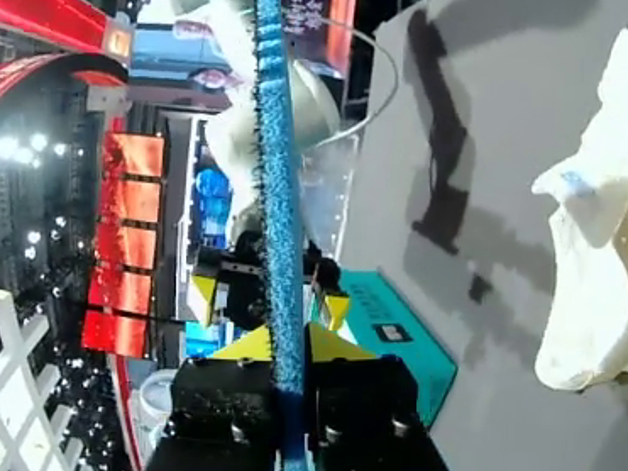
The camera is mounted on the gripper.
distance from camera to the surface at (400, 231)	71.5 cm.
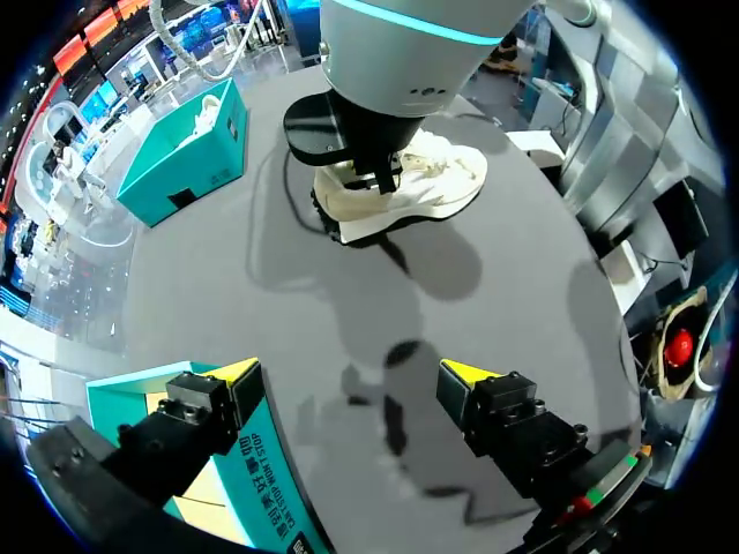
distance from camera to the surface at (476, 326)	29.3 cm.
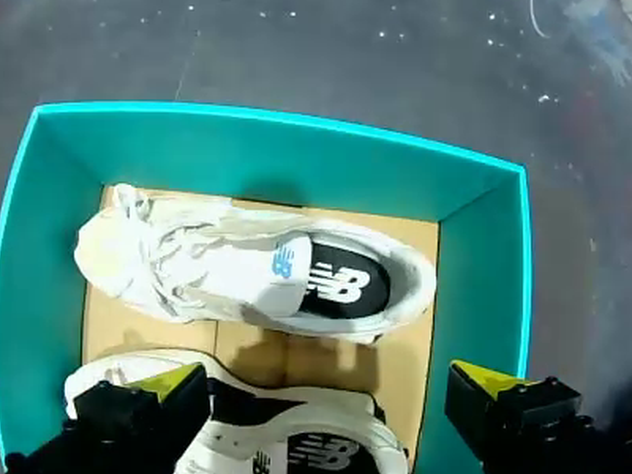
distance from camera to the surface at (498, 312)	21.4 cm.
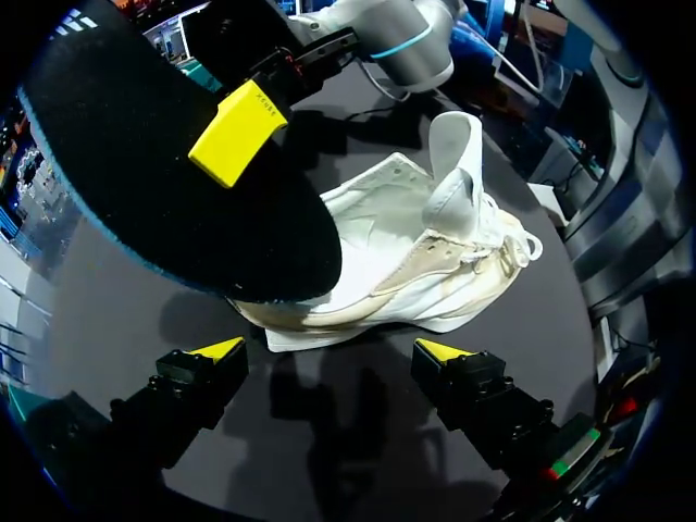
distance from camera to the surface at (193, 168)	6.1 cm.
